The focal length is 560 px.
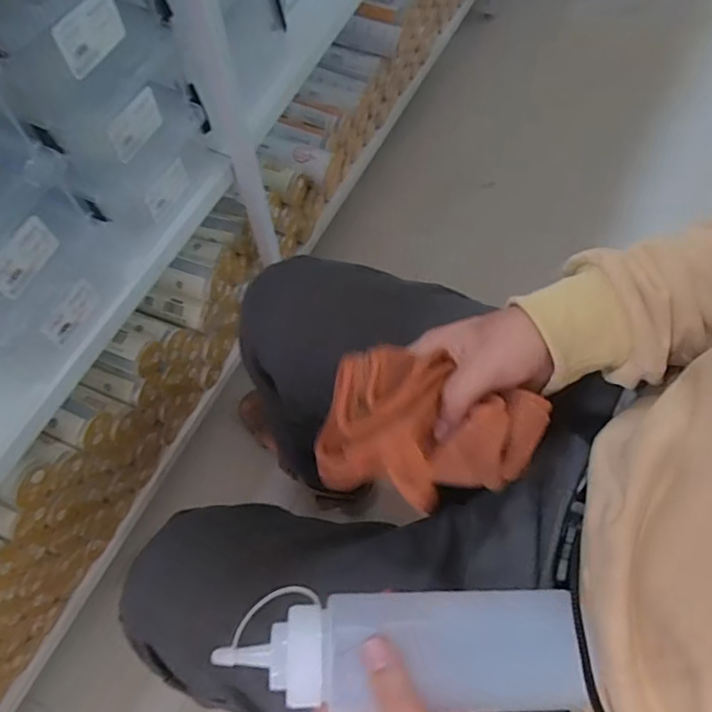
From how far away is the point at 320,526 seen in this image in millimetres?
458

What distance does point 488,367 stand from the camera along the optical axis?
34.2cm

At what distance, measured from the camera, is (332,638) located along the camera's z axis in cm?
32.0

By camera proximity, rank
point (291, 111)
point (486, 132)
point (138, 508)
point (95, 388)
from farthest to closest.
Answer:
1. point (486, 132)
2. point (291, 111)
3. point (138, 508)
4. point (95, 388)

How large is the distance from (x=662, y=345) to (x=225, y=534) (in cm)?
32.2

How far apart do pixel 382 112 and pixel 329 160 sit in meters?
0.296

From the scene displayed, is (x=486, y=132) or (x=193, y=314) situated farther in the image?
(x=486, y=132)

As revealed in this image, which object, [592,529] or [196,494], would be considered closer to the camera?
[592,529]

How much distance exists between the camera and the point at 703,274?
35.1 centimetres

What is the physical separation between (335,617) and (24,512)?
38.8cm

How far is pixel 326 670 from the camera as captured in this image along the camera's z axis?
0.311 meters

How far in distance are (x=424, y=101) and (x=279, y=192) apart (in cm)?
82.6

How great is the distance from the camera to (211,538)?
1.337 ft

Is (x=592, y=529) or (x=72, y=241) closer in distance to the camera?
(x=592, y=529)

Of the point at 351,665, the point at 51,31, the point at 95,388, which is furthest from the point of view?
the point at 95,388

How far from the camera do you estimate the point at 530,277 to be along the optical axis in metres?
1.879

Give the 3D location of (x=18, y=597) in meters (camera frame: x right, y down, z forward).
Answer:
(-0.358, 0.256, 0.599)

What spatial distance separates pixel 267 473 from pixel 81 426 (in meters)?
0.371

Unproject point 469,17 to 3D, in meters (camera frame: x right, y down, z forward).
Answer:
(0.272, -0.809, 1.351)

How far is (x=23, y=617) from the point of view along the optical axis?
24.39 inches

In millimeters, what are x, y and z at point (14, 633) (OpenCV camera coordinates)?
(-372, 302, 615)

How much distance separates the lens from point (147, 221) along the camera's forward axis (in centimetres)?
56.3

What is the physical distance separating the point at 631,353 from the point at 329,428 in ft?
0.642
